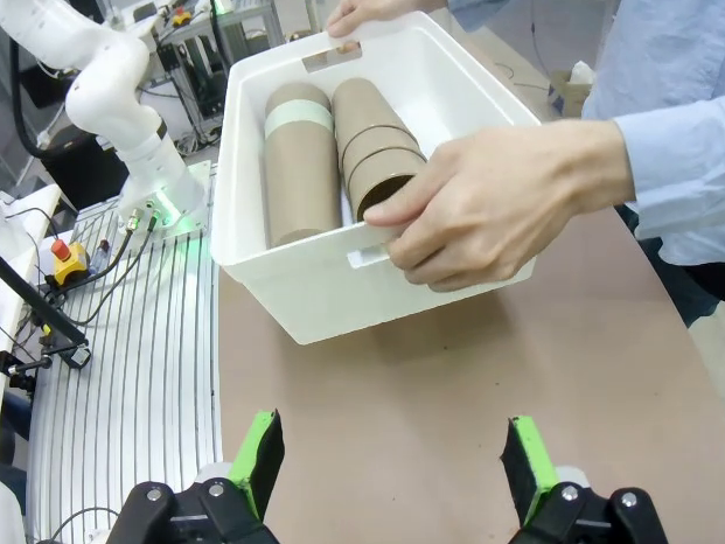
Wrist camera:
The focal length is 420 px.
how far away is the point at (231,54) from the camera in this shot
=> About 227.3 centimeters.
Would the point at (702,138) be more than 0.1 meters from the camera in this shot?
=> yep
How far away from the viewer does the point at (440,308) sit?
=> Depth: 50.3 centimeters.
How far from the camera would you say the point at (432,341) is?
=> About 47.9 centimeters from the camera.
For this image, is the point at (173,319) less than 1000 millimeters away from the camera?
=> yep
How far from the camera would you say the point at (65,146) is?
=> Maybe 182.0 centimeters.
